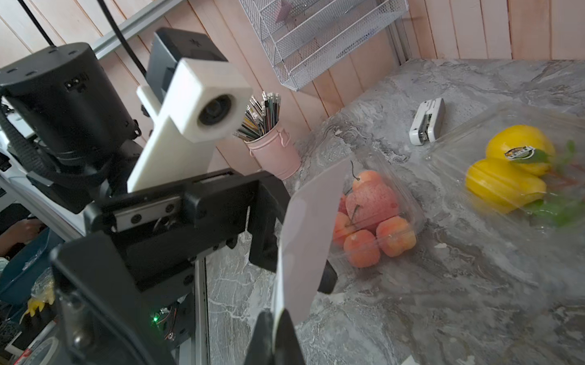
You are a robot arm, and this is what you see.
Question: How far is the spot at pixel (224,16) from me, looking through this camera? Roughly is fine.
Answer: 26 inches

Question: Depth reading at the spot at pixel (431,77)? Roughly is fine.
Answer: 26 inches

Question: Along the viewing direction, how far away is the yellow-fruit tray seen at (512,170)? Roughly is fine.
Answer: 12 inches

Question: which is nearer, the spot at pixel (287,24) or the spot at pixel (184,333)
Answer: the spot at pixel (184,333)

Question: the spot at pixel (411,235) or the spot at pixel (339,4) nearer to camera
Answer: the spot at pixel (411,235)

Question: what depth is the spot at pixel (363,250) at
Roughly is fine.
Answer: 14 inches

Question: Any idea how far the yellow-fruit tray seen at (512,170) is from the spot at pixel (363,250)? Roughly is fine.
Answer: 7 inches

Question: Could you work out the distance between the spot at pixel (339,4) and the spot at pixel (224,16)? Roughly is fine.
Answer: 11 inches

